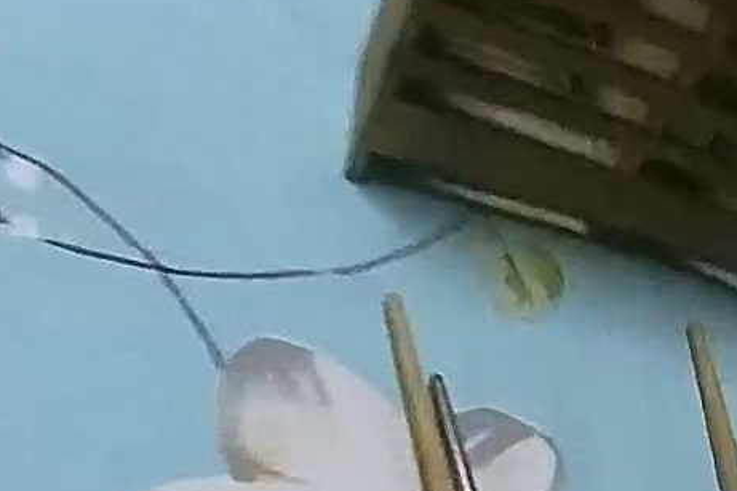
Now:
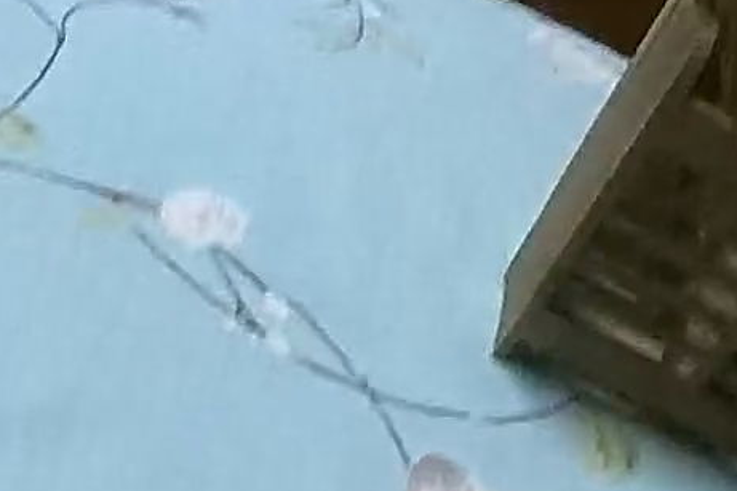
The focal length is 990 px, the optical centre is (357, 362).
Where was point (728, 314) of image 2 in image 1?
[655, 71]
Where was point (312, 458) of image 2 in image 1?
[78, 384]
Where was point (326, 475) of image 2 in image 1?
[100, 406]
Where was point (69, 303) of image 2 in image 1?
out of view
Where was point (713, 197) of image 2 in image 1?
out of view
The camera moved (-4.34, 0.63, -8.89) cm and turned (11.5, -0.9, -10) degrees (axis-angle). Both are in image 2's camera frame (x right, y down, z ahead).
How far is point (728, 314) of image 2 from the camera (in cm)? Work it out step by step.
Match in image 1: (655, 71)
Lens distortion: too large to triangulate
Estimated depth ≈ 31.7 cm
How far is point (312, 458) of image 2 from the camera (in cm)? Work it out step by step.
Match in image 1: (78, 384)
Lens distortion: too large to triangulate
Estimated depth ≈ 27.8 cm
